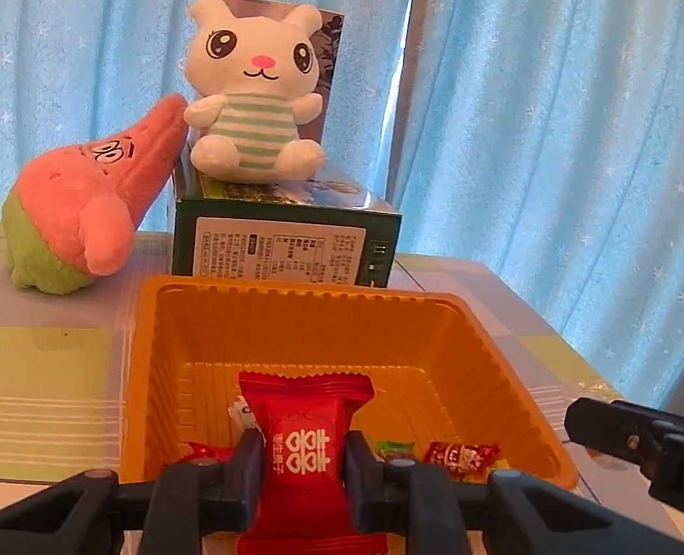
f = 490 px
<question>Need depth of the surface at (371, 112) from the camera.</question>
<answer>About 0.664 m.</answer>
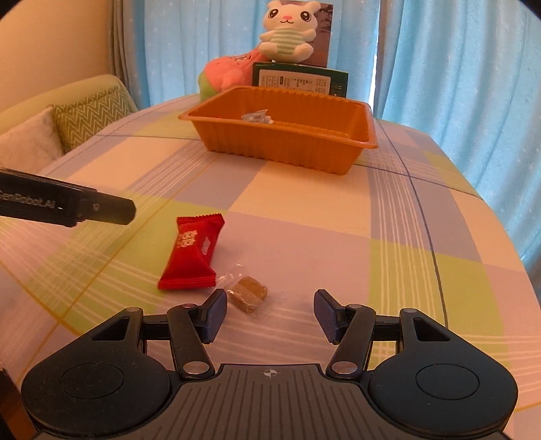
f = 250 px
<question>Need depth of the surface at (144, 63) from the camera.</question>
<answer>About 1.106 m.</answer>
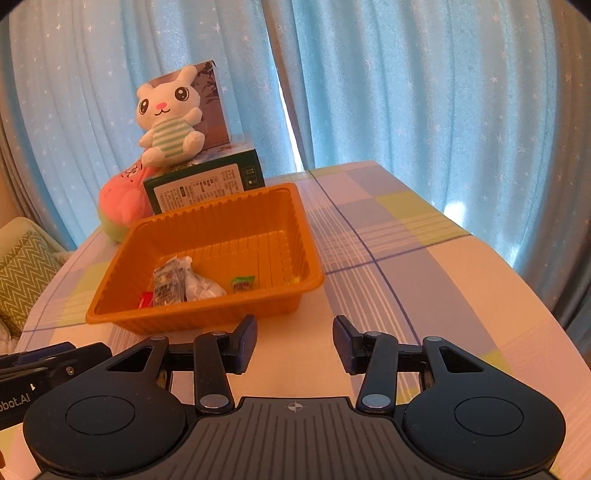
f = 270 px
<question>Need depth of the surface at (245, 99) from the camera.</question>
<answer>About 0.606 m.</answer>
